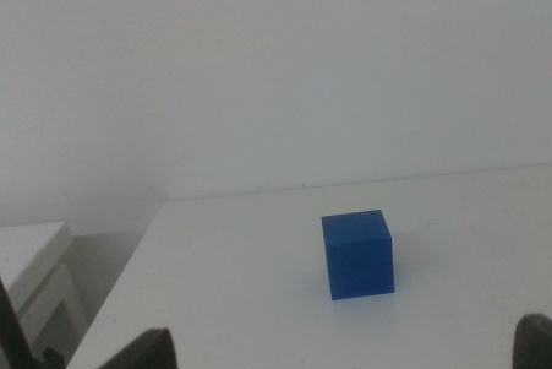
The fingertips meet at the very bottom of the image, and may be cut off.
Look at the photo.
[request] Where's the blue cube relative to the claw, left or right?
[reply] Right
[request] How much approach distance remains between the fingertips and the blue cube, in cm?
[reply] 28.1 cm
